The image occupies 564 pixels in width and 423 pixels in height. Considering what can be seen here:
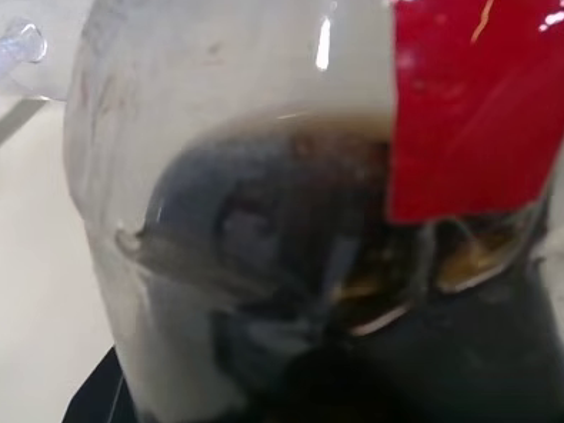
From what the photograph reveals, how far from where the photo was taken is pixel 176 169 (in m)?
0.126

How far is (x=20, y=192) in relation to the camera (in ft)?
0.734

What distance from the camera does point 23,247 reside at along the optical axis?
0.653ft

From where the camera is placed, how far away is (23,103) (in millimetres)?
277

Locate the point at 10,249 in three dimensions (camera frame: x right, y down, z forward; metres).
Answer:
(-0.097, 0.014, 0.198)

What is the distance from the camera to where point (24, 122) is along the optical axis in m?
0.264

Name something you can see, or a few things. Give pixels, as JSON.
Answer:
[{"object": "drink", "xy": [359, 346]}]

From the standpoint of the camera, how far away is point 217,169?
122mm

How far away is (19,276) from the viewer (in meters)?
0.189

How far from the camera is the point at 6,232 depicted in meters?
0.206
